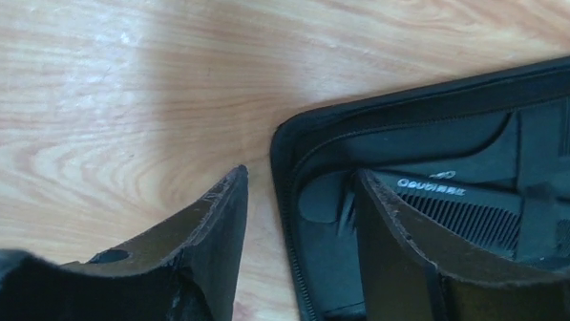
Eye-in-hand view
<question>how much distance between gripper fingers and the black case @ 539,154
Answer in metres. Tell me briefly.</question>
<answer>0.103 m in a straight line.</answer>
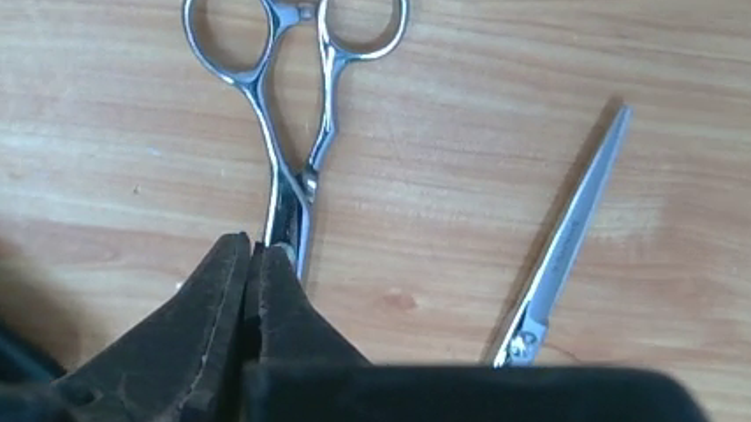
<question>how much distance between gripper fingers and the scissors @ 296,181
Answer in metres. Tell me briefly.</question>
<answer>0.058 m in a straight line.</answer>
